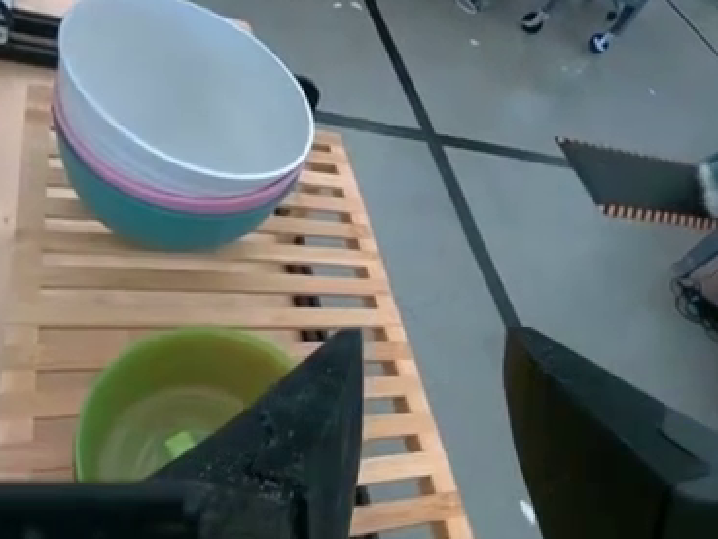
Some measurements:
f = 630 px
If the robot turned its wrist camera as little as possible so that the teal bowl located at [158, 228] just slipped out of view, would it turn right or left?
Right

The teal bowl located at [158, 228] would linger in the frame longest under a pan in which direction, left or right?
Left

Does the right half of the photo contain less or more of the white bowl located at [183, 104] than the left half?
Less

